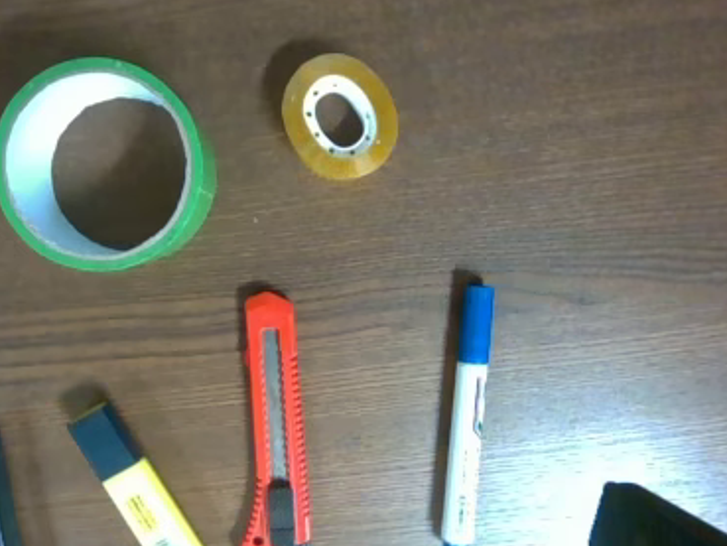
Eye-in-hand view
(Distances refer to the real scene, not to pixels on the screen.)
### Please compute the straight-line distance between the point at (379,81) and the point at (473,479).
Roughly 20.1 centimeters.

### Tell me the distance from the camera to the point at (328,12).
Roughly 31.3 centimeters.

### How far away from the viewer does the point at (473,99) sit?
Roughly 32.4 centimeters.

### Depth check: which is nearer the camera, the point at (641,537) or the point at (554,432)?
The point at (641,537).

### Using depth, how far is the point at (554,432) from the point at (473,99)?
Roughly 17.5 centimeters.

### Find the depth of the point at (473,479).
Roughly 32.9 centimeters.

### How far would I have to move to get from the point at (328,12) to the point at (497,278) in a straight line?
Roughly 15.7 centimeters.

